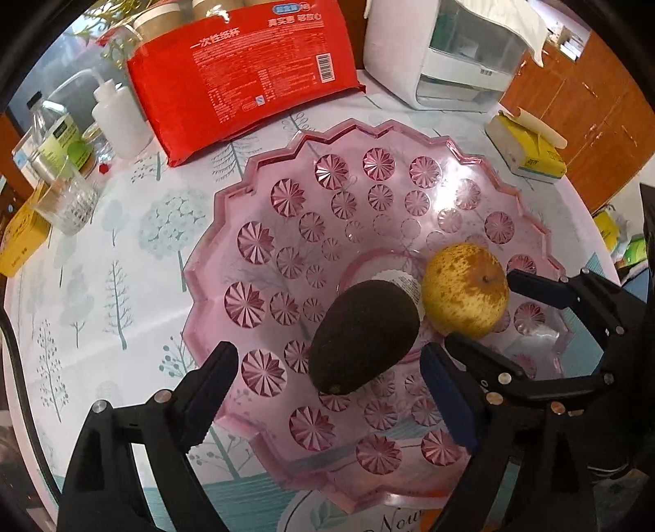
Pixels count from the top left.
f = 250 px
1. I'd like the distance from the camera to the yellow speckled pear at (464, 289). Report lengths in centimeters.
14.2
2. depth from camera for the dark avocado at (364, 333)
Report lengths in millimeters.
132
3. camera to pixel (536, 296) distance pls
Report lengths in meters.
0.133
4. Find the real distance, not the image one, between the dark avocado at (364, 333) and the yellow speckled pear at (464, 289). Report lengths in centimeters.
7.1
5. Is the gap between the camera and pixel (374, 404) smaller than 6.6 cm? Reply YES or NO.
NO
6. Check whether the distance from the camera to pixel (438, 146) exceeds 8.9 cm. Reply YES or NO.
YES
